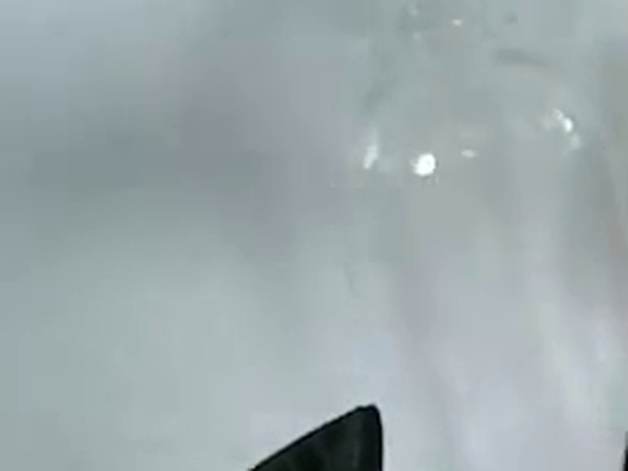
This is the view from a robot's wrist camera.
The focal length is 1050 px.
Pixel (x=80, y=87) is how far from the camera? (in centimeters)
Answer:
17.7 centimeters
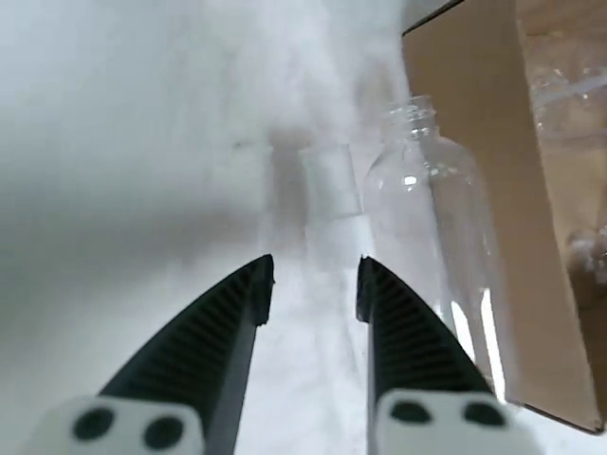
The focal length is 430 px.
Pixel (x=561, y=369) is how far from the camera? (in centimeters)
Answer:
15.0 centimeters
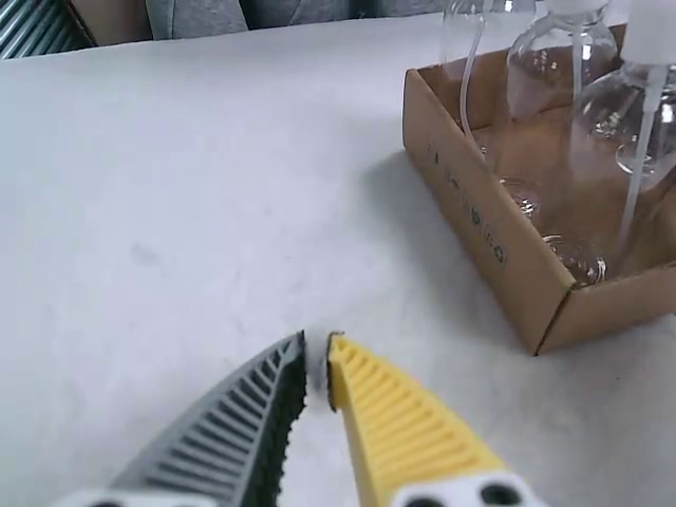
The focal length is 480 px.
Pixel (x=598, y=310) is how far from the camera? (in centimeters)
Answer:
18.1 centimeters
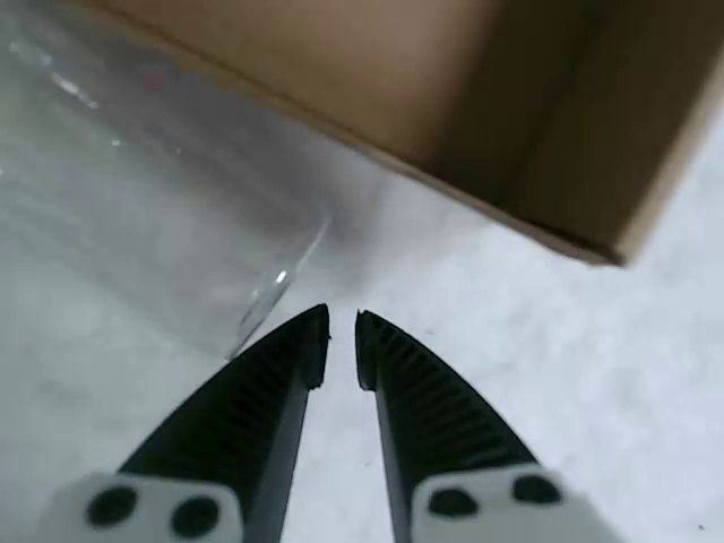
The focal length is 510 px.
Pixel (x=559, y=281) is how far from the camera? (in centimeters)
Answer:
14.2 centimeters
